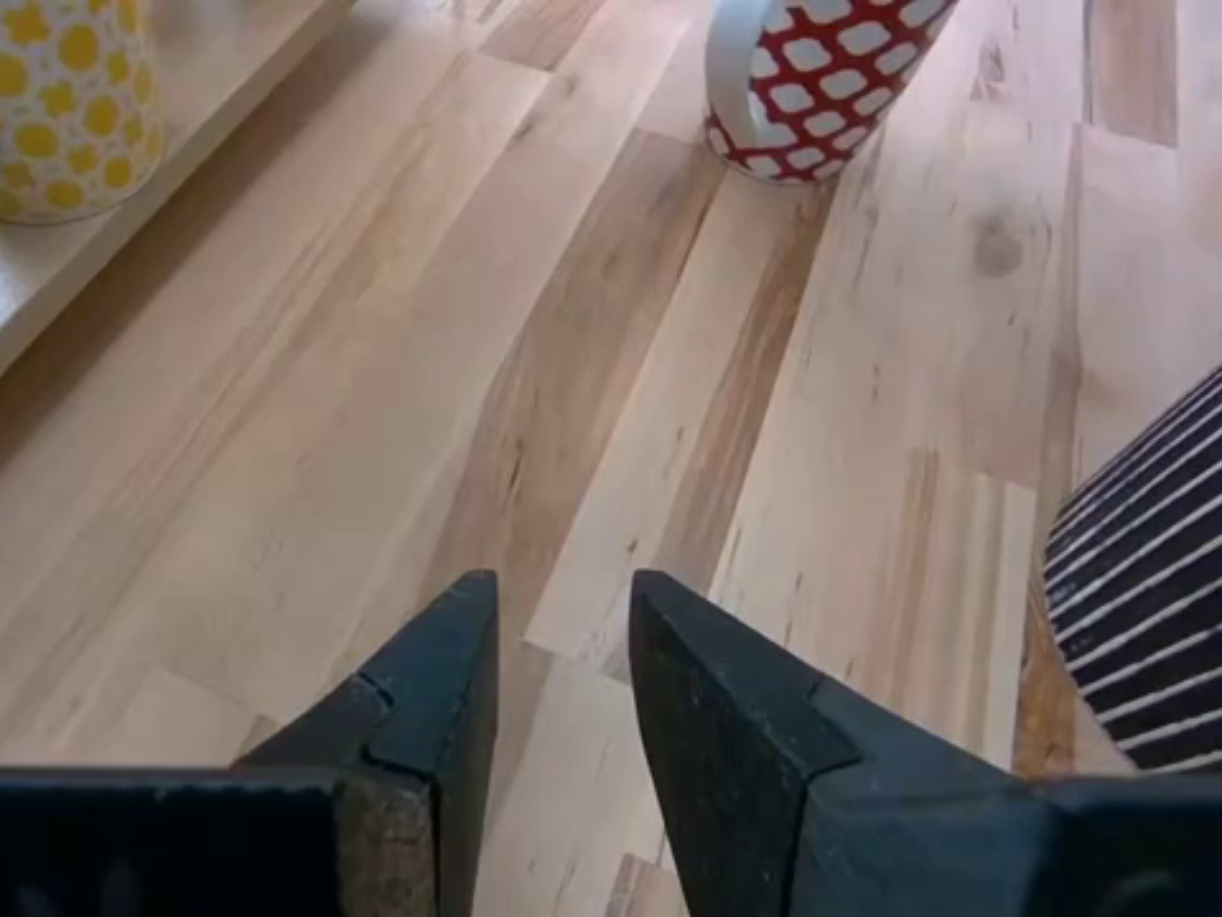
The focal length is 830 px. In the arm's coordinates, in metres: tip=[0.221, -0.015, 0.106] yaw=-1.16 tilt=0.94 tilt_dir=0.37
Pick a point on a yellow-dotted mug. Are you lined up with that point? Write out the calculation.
Yellow-dotted mug: at (11, 80)
Going straight down, the gripper lands at: (519, 806)
Gap right in the image: about -0.128 m
Gap up in the image: about 0.144 m
Image right, in the arm's axes = (cos(yaw), sin(yaw)) = (cos(-1.16), sin(-1.16)) = (0.399, -0.917)
Image up, in the arm's axes = (-sin(yaw), cos(yaw)) = (0.917, 0.399)
Move = gap right * image right + gap up * image up = -0.128 * (0.399, -0.917) + 0.144 * (0.917, 0.399) = (0.081, 0.175) m
New position = tip + move = (0.221, -0.015) + (0.081, 0.175) = (0.302, 0.160) m
Length of the move = sqrt(0.081^2 + 0.175^2) = 0.193 m
Lined up (within 0.02 m)? 0.193 >= 0.02, so no
